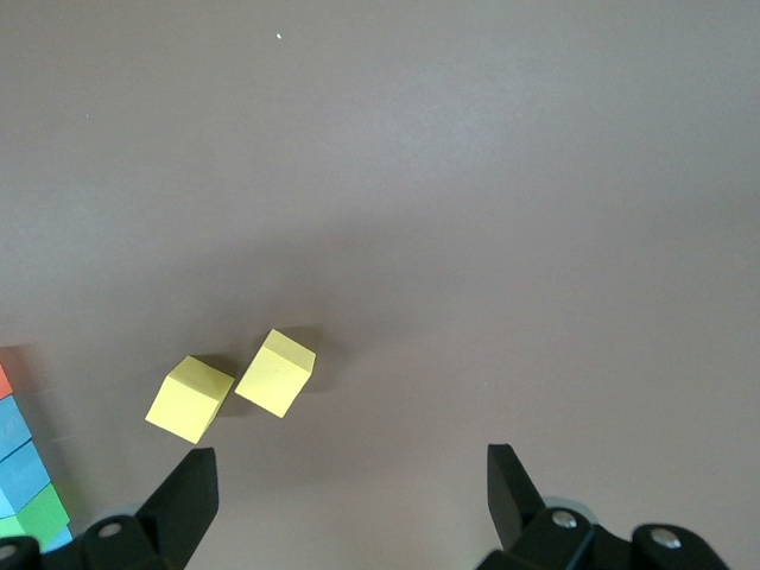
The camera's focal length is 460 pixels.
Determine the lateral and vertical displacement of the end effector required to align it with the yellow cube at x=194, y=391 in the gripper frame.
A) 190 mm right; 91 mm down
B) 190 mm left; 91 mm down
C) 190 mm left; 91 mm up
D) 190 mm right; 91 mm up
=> B) 190 mm left; 91 mm down
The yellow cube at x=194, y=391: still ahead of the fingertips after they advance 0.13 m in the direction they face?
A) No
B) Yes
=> B) Yes
